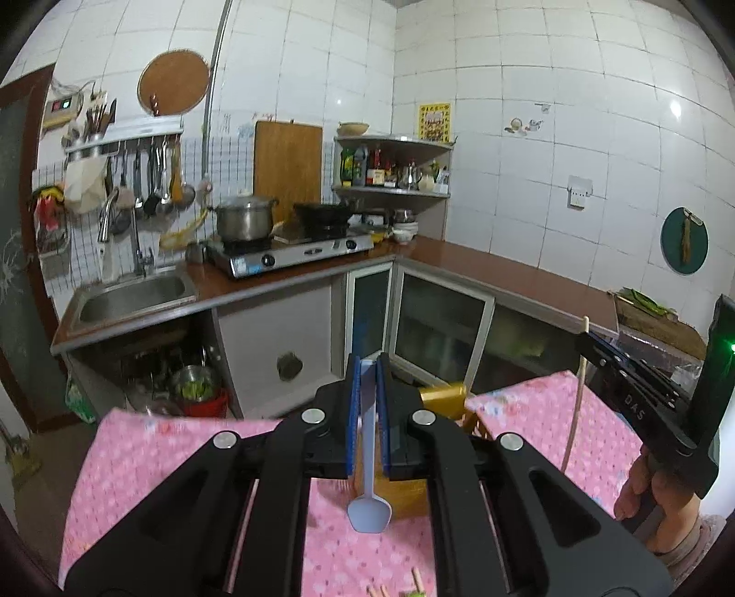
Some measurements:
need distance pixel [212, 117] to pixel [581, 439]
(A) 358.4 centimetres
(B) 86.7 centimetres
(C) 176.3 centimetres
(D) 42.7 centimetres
(C)
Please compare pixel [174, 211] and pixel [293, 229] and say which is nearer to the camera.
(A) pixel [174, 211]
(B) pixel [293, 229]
(A)
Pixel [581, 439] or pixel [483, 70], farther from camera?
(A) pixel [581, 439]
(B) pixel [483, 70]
(B)
